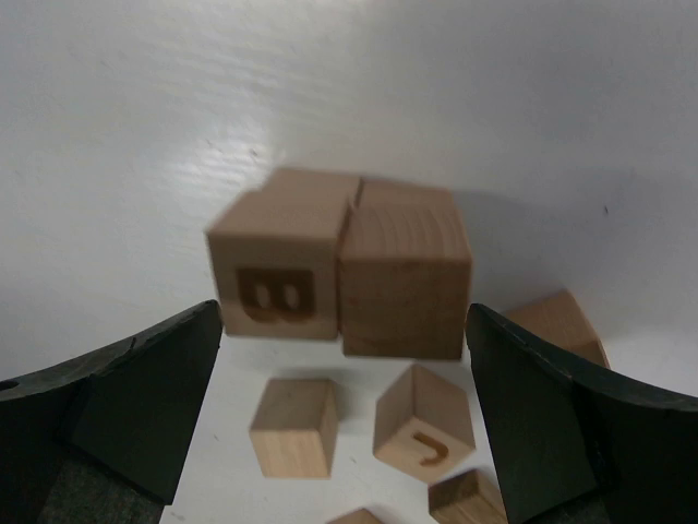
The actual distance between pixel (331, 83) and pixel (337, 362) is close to 0.113 m.
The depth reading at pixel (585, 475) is 0.071 m.
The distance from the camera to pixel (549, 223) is 0.147 m.
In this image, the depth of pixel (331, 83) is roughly 0.133 m.
